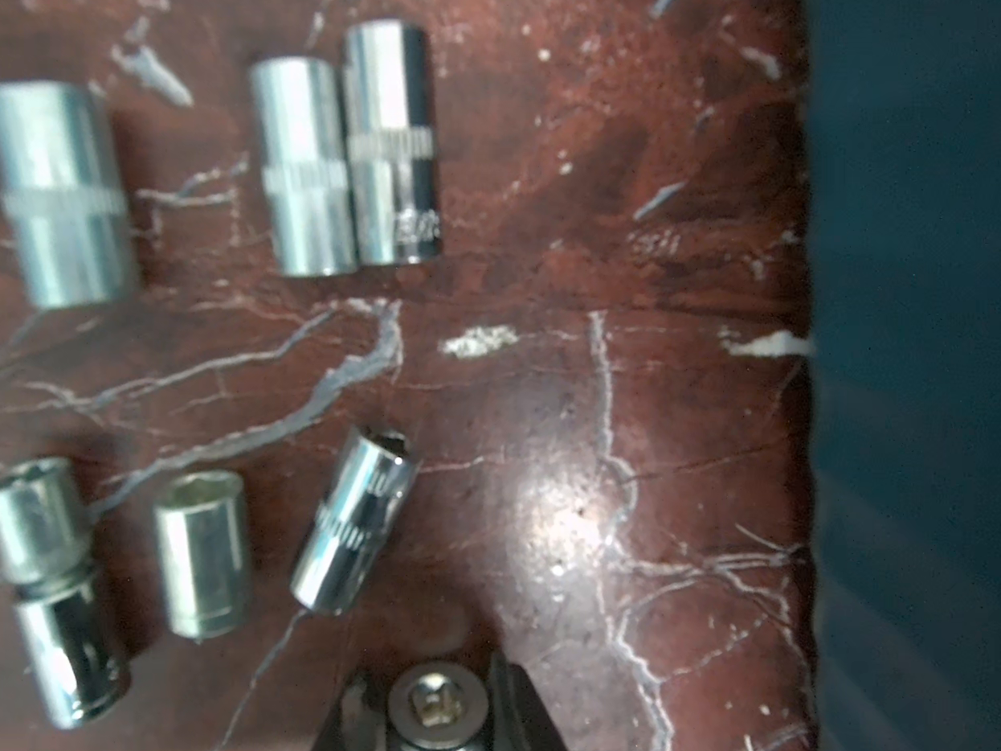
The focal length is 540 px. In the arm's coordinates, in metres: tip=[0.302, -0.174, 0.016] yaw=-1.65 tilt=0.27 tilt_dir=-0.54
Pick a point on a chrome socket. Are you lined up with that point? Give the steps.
Chrome socket: at (430, 711)
Spot straight below the gripper: (435, 687)
Offset right in the picture ~ -0.001 m
Offset up in the picture ~ 0.000 m
Picture right, in the arm's axes = (cos(yaw), sin(yaw)) = (cos(-1.65), sin(-1.65)) = (-0.079, -0.997)
Picture up, in the arm's axes = (-sin(yaw), cos(yaw)) = (0.997, -0.079)
Move = offset right * picture right + offset up * picture up = -0.001 * (-0.079, -0.997) + 0.000 * (0.997, -0.079) = (0.000, 0.001) m
Target = tip + move = (0.302, -0.174) + (0.000, 0.001) = (0.302, -0.173) m
Distance to move = sqrt(0.000**2 + 0.001**2) = 0.001 m
Lined up (within 0.02 m)? 0.001 < 0.02, so yes
